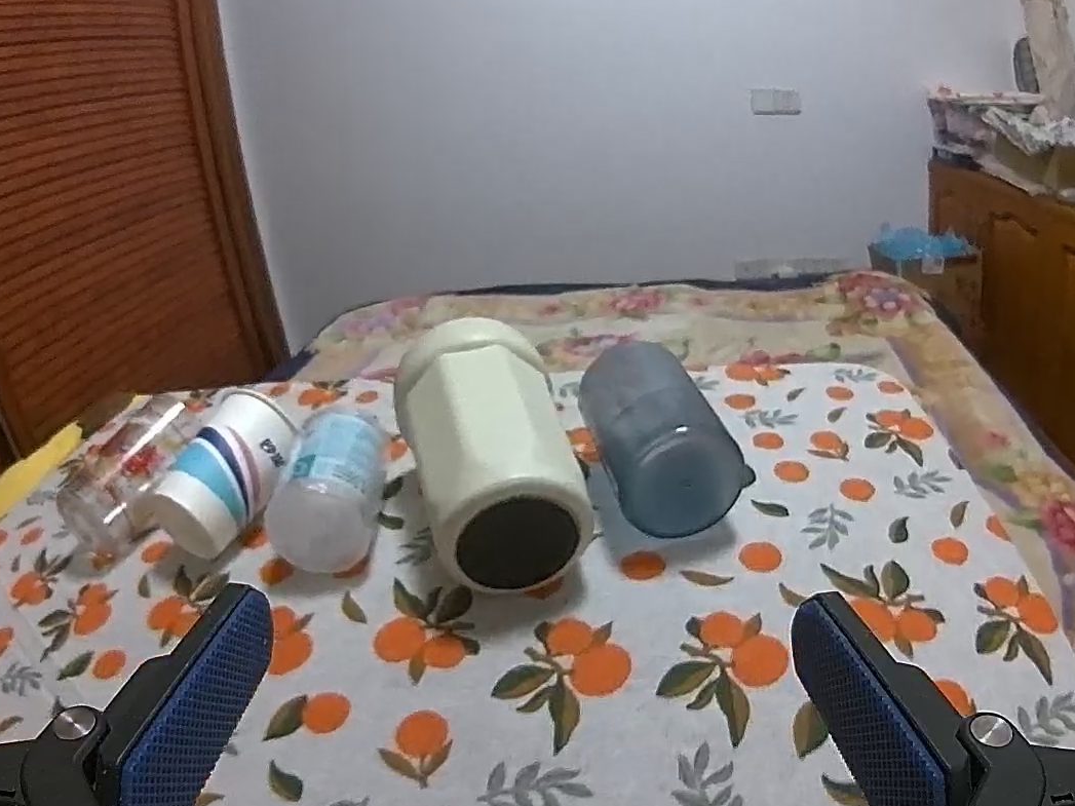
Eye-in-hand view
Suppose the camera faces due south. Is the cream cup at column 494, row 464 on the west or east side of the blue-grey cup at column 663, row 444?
east
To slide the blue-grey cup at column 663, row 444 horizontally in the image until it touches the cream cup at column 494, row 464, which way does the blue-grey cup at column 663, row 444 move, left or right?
left
